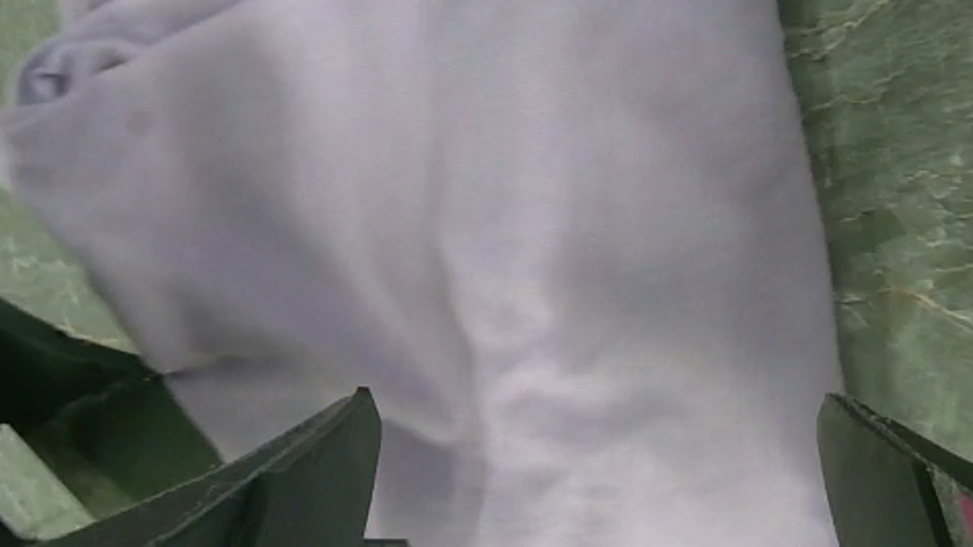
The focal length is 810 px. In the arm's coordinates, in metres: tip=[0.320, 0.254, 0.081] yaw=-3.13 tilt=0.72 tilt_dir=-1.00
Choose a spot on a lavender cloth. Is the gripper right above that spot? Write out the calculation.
Lavender cloth: pixel (439, 136)
Going straight down, the gripper lands at: (691, 331)
Gap right in the picture ≈ -0.067 m
Gap up in the picture ≈ 0.046 m
Picture right, in the arm's axes = (cos(yaw), sin(yaw)) = (cos(-3.13), sin(-3.13)) = (-1.000, -0.012)
Picture up, in the arm's axes = (-sin(yaw), cos(yaw)) = (0.012, -1.000)
Move = gap right × picture right + gap up × picture up = -0.067 × (-1.000, -0.012) + 0.046 × (0.012, -1.000) = (0.068, -0.045) m
Target = tip + move = (0.320, 0.254) + (0.068, -0.045) = (0.388, 0.209) m
Length of the move = √(0.068² + (-0.045)²) = 0.082 m
Lined up (within 0.02 m)? 0.082 ≥ 0.02, so no
